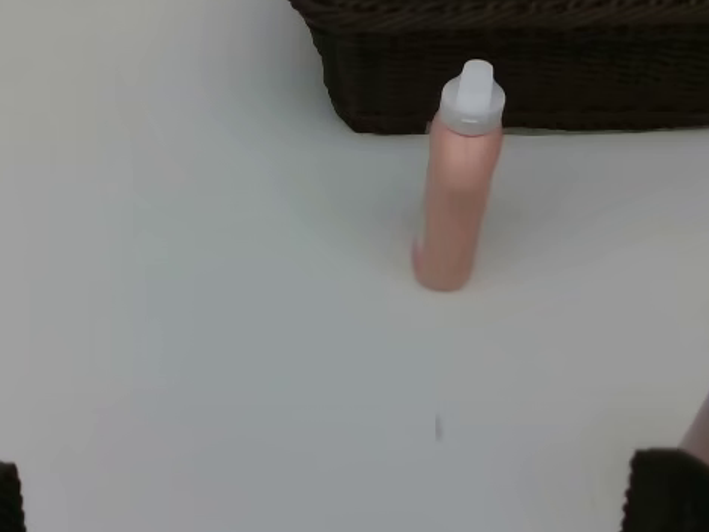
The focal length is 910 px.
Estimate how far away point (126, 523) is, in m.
0.385
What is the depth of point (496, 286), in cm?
46.9
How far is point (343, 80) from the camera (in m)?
0.508
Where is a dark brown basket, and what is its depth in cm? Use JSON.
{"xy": [617, 9], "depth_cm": 45.7}
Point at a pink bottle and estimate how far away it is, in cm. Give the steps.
Location: (466, 127)
Endpoints: (428, 171), (490, 180)
Size in pixels = √((490 - 428)² + (180 - 171)²) = 63 px
True size ≈ 2.7 cm
Distance from the camera = focal length × true size / size in pixels = 910 × 2.7 / 63 = 39.0 cm
